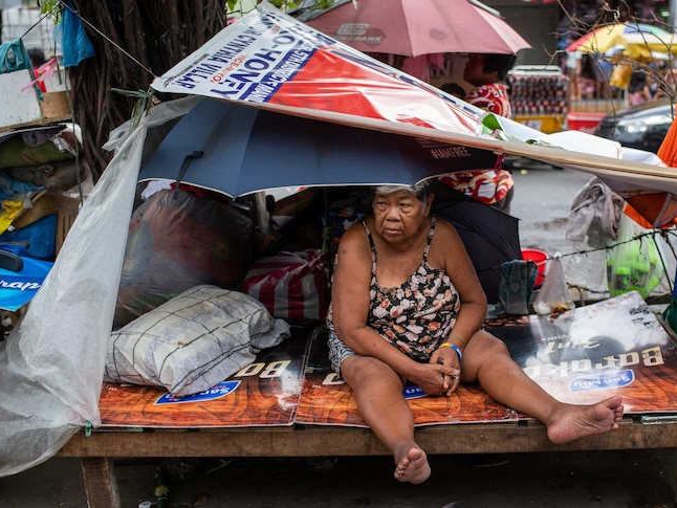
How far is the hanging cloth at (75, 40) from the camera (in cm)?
381.1
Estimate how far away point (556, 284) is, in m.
4.367
